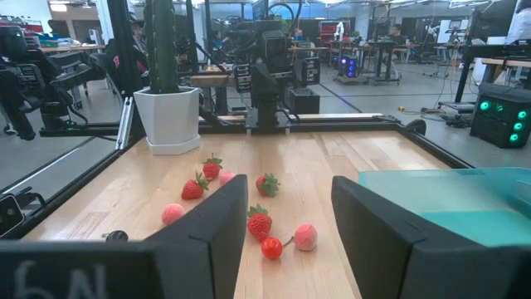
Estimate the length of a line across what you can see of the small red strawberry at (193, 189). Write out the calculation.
True size ≈ 4.4 cm
Edges: (184, 199), (203, 179)
Size in pixels = √((203 - 184)² + (199 - 179)²) = 28 px
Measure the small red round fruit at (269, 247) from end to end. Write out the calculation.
True size ≈ 2.5 cm
Edges: (261, 247), (282, 247)
Size in pixels = 282 - 261 = 21 px
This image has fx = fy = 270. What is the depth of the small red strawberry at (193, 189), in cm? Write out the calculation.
Depth = focal length · true size / size in pixels = 270 · 4.4 / 28 = 42.4 cm
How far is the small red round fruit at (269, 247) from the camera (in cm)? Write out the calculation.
Depth = focal length · true size / size in pixels = 270 · 2.5 / 21 = 32.1 cm
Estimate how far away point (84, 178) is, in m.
0.520
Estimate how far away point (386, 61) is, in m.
4.903
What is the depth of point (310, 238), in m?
0.331
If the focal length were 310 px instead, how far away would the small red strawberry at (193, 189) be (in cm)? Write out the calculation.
Depth = focal length · true size / size in pixels = 310 · 4.4 / 28 = 48.7 cm
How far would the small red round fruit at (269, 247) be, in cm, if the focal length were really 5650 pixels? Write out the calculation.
Depth = focal length · true size / size in pixels = 5650 · 2.5 / 21 = 672.6 cm
